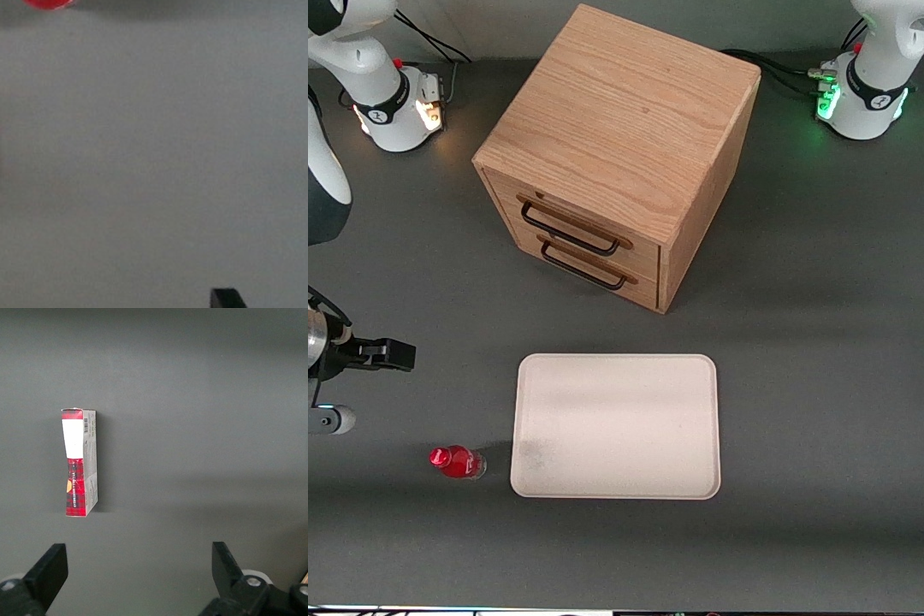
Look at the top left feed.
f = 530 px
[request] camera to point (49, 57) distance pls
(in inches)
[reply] 18.5 inches.
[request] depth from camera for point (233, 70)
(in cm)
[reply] It's about 49.0 centimetres away.
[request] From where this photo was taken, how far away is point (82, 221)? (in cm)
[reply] 52.0 centimetres.
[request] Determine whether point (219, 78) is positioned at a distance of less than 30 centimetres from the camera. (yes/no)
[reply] No
